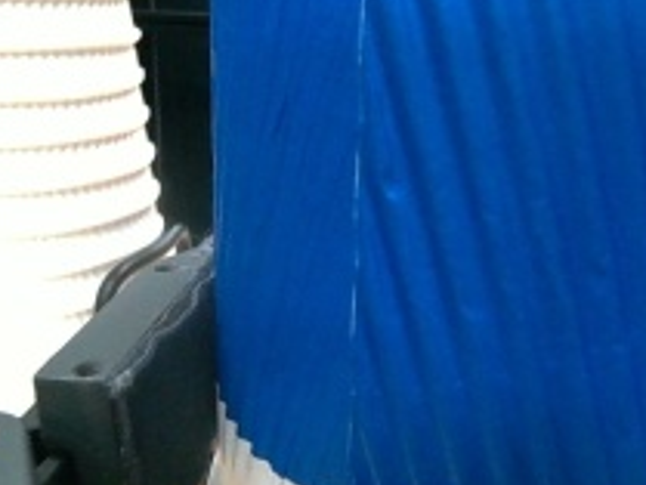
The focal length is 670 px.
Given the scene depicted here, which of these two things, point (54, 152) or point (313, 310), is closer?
point (313, 310)

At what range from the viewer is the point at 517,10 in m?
0.049

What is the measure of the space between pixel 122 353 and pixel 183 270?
0.022 meters

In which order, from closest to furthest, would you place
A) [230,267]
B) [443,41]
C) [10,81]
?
[443,41] < [230,267] < [10,81]

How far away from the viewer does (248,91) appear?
0.063 m

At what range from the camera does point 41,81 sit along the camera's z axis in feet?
0.763

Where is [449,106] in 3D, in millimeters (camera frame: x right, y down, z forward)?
(10, -11, 52)

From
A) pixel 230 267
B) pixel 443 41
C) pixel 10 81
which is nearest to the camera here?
pixel 443 41

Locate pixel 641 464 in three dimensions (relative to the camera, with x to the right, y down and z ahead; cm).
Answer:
(3.0, 2.1, 6.0)

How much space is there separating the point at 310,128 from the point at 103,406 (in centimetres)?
3.4

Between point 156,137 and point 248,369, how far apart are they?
1503 millimetres

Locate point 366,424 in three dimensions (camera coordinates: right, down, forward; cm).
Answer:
(0.4, 1.7, 6.1)

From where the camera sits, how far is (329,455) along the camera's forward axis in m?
0.064

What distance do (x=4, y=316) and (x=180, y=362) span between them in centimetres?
20.6

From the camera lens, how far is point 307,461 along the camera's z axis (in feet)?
0.219

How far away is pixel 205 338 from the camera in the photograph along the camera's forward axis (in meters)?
0.087

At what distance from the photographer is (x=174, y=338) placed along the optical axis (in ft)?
0.258

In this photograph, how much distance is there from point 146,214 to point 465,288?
9.19 inches

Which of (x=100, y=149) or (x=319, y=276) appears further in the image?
(x=100, y=149)

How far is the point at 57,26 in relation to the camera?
9.03 inches

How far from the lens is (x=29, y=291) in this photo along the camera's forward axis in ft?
0.838

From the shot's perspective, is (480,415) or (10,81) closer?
(480,415)
